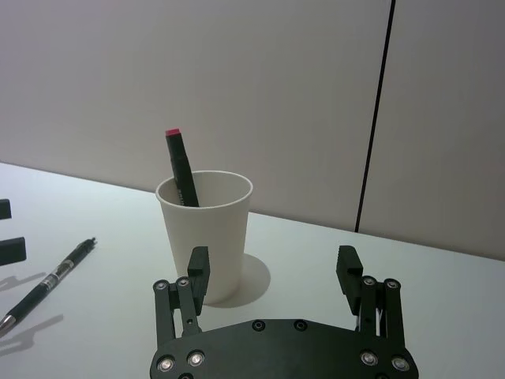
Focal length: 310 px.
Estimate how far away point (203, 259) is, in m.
0.16
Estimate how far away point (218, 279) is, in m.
0.29
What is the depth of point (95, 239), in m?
0.40
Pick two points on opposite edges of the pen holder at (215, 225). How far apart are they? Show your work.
True span ≈ 12.8 cm
Edge pixels: (199, 171), (232, 294)
Span in the image = sqrt((232 - 199)^2 + (294 - 171)^2) = 127 px
